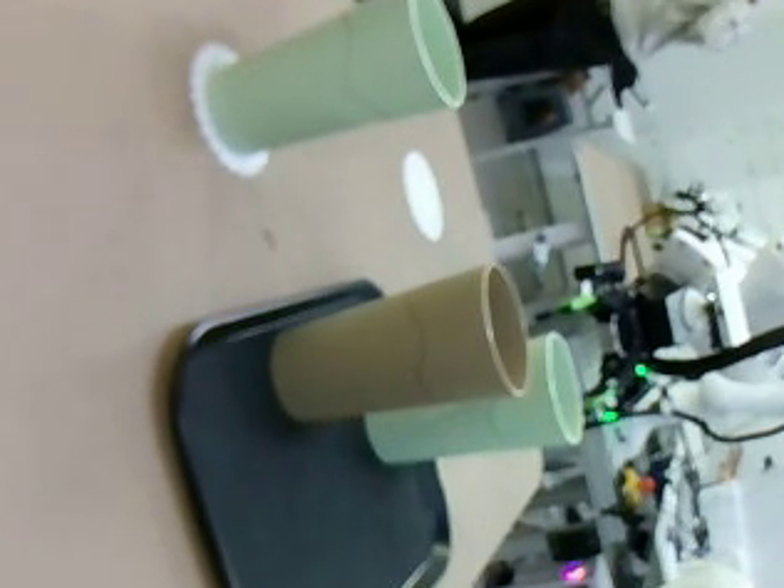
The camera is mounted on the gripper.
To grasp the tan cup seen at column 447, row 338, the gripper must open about 0.070 meters.
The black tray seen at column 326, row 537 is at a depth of 0.620 meters.
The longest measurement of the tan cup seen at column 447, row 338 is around 0.172 meters.
